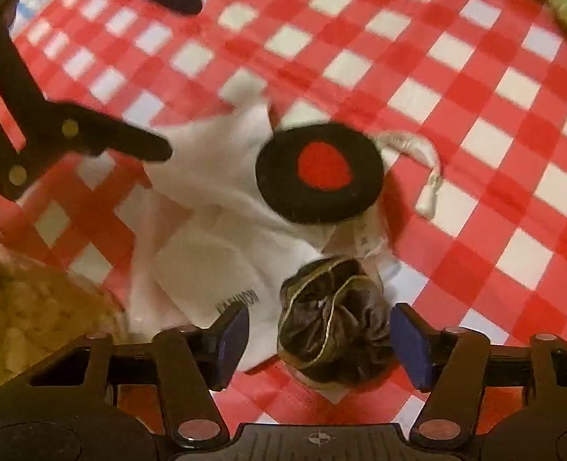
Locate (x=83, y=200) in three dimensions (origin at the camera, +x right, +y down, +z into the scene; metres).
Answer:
(-0.141, -0.020, 0.265)

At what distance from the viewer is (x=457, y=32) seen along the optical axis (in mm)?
255

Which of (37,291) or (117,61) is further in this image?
(117,61)

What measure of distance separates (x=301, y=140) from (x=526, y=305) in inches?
6.04

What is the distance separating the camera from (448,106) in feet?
0.773

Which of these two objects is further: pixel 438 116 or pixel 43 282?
pixel 438 116

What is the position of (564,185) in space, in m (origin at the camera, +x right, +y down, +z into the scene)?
(0.168, -0.026, 0.204)

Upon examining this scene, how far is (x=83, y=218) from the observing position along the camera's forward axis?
259mm

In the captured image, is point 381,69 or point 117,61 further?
point 117,61

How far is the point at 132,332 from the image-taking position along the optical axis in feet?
0.738

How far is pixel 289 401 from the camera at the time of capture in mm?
196

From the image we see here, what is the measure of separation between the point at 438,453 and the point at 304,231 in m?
0.150

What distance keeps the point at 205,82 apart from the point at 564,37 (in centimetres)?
27.7

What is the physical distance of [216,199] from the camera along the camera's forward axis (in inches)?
8.48

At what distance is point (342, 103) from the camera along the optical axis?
0.822ft

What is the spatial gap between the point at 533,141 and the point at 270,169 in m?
0.163

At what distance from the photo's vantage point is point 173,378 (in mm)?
74

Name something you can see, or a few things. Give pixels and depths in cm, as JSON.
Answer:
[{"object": "scrunchie", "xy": [335, 322], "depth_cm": 17.0}, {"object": "white drawstring", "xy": [426, 202], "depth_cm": 21.5}, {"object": "white cloth", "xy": [216, 229], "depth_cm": 21.8}, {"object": "red-and-white checked tablecloth", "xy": [512, 141], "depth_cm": 22.0}]
